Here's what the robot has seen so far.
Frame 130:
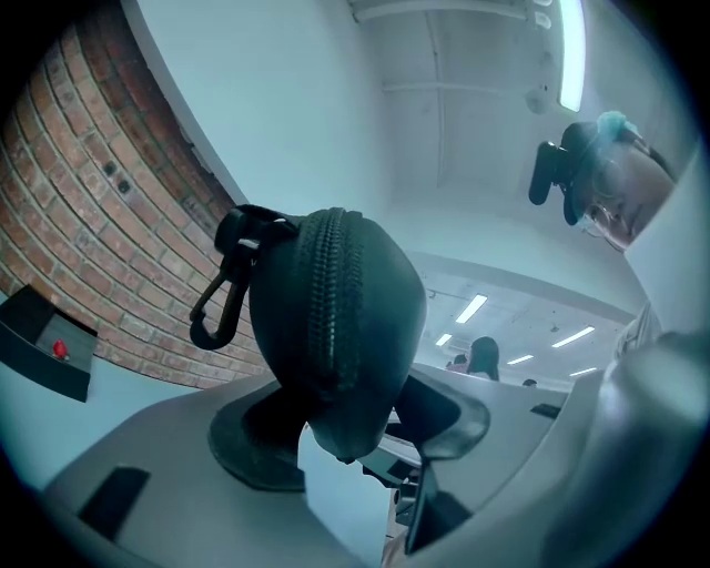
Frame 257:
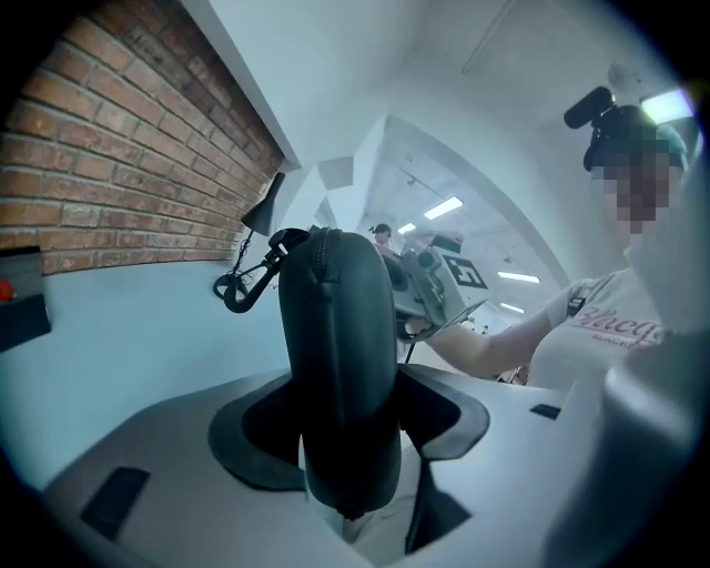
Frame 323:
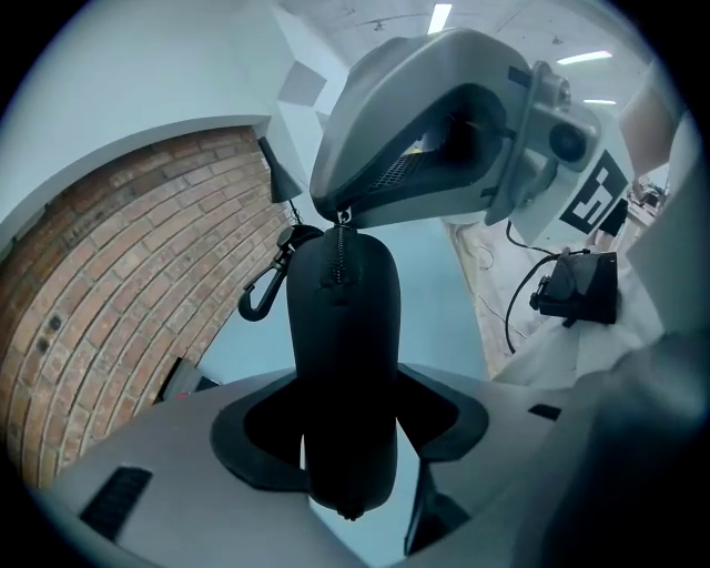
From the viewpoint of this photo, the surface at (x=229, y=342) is 0.5m away.
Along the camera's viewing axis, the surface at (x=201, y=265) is 0.5m out.
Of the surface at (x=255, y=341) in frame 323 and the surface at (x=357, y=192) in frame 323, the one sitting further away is the surface at (x=255, y=341) in frame 323.
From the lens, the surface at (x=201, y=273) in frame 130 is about 0.5m away.
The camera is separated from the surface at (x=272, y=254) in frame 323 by 0.8m.
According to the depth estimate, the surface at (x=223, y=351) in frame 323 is 0.5m from the camera.
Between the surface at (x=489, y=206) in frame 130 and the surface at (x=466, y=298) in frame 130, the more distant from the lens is the surface at (x=466, y=298) in frame 130.
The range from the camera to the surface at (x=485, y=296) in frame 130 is 2.2m.
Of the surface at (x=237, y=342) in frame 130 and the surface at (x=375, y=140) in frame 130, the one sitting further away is the surface at (x=375, y=140) in frame 130.
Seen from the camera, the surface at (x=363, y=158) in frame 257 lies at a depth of 1.0m.
